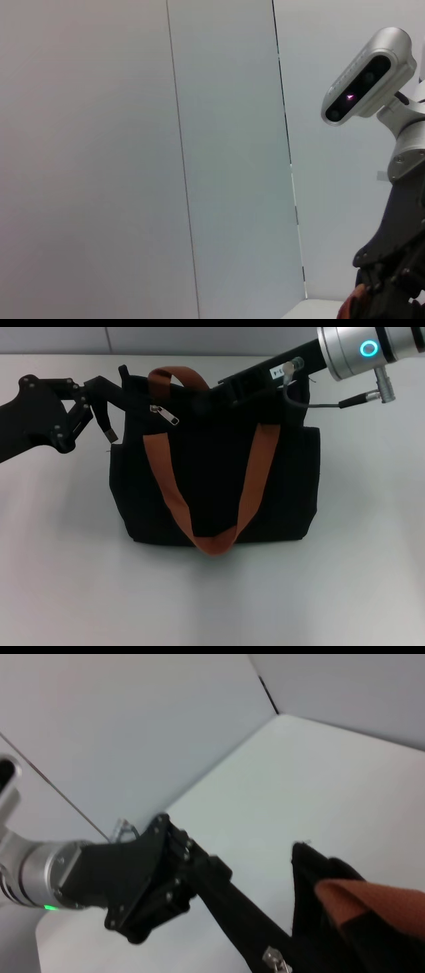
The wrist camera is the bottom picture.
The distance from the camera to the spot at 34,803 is 26.3 inches.
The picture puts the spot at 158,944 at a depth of 21.0 inches.
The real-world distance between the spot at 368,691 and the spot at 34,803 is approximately 20.9 inches.
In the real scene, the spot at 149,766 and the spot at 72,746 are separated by 5.2 inches, point to point.
